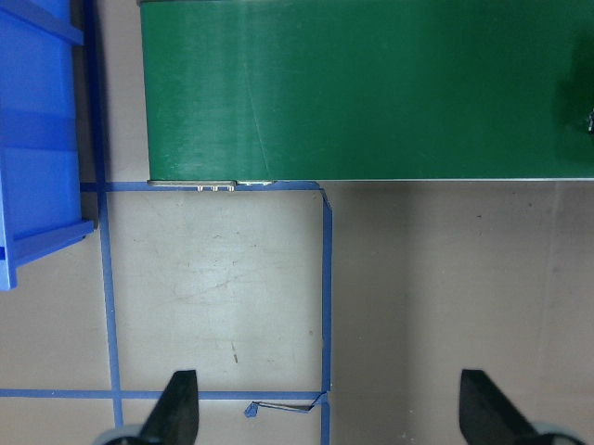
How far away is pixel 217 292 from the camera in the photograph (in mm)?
475

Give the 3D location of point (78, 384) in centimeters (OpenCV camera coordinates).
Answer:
(-25.5, 18.5, 49.6)

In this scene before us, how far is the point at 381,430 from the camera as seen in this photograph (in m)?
0.50

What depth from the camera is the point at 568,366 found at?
0.48 meters

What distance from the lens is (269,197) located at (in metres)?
0.46

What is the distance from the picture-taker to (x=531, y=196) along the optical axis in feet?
1.48

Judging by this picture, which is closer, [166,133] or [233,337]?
[166,133]

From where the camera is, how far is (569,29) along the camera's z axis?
0.36 meters

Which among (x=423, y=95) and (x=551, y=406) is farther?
(x=551, y=406)

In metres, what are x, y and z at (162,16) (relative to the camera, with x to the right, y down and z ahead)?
(-0.115, -0.175, 0.362)

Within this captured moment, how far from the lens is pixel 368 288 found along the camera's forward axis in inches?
18.55

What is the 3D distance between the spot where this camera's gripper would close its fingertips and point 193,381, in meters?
0.05

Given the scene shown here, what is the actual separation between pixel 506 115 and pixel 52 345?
528 mm

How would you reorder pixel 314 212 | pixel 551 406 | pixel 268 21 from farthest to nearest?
1. pixel 551 406
2. pixel 314 212
3. pixel 268 21

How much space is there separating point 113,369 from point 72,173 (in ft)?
0.74

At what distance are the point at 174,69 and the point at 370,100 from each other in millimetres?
171

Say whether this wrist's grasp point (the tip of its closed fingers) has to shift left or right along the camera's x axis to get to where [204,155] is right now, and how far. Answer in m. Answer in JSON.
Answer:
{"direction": "left", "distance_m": 0.096}

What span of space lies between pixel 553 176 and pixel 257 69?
27.4 centimetres

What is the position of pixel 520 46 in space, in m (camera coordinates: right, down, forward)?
(0.186, -0.150, 0.363)

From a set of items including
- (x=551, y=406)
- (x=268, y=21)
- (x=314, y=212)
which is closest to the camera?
(x=268, y=21)

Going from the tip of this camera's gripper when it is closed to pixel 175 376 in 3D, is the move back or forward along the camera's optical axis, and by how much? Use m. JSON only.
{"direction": "back", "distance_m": 0.021}

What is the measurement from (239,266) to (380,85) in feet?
0.77

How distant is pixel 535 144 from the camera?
37.3 centimetres

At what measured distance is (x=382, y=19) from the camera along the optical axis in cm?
36.1

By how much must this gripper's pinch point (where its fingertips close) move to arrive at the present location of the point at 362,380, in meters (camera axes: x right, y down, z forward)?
(0.059, 0.120, 0.328)

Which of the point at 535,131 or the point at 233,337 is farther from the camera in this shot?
the point at 233,337

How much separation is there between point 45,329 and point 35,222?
0.562 feet
